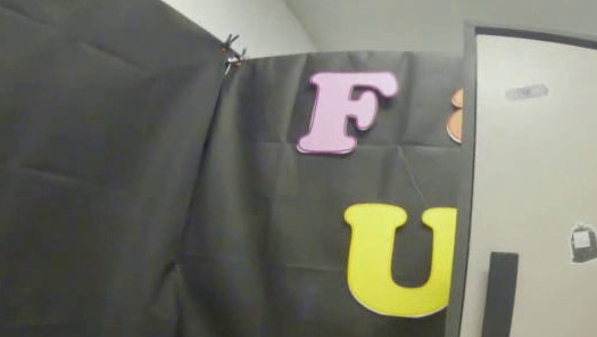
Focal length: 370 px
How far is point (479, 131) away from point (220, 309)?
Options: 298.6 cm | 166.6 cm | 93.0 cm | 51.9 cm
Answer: 93.0 cm
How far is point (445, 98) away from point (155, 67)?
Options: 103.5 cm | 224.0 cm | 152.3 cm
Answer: 103.5 cm
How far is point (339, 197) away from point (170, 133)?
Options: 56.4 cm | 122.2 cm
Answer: 56.4 cm
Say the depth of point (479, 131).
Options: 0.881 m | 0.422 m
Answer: 0.422 m
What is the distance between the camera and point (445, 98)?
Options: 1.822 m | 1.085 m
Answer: 1.085 m
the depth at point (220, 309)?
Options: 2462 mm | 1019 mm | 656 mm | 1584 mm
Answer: 1019 mm
